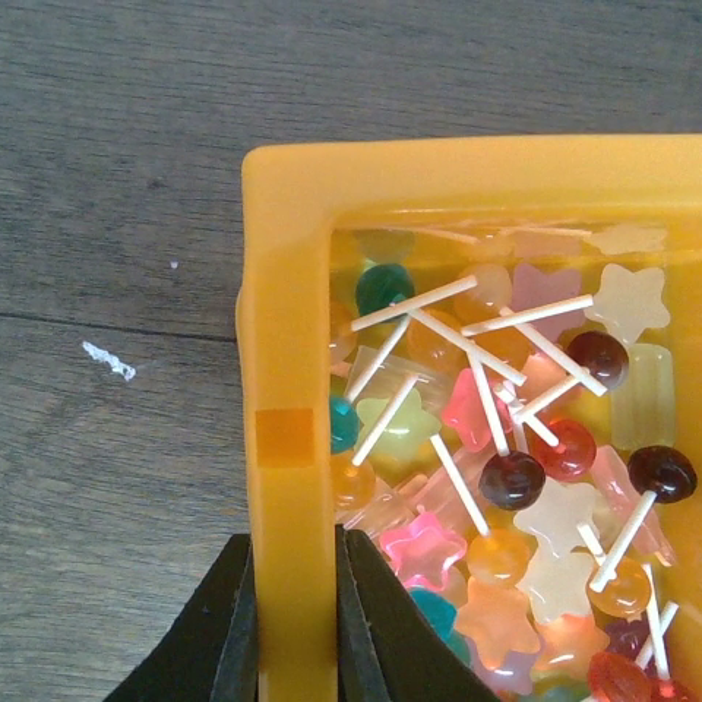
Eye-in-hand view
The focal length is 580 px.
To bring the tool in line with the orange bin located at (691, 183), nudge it right.
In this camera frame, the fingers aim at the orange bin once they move up.
